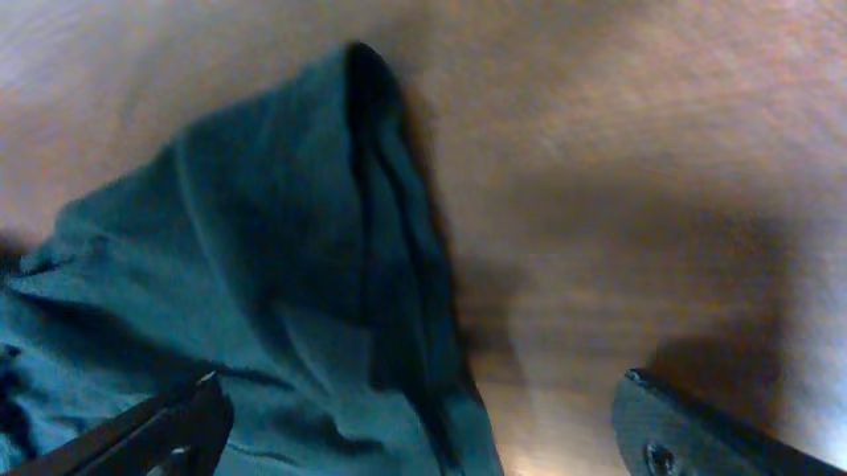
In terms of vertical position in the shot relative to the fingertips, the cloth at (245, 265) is further up.
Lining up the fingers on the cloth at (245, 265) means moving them 0.056 m to the left and 0.005 m up.
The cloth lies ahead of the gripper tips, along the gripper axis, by 0.050 m.
